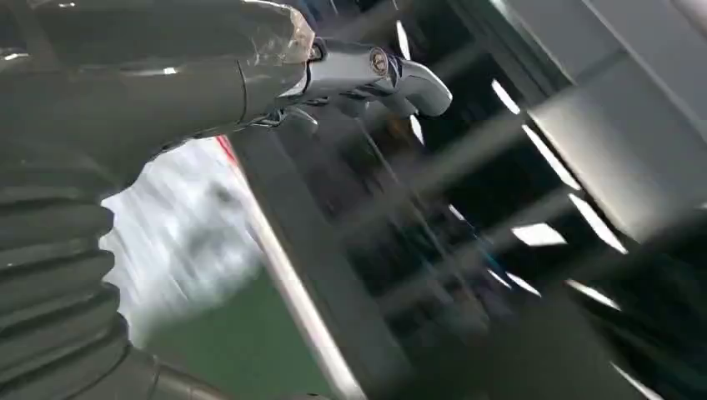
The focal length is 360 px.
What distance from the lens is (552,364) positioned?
0.30 m

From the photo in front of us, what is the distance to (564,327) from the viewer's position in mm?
302

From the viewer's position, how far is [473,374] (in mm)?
312
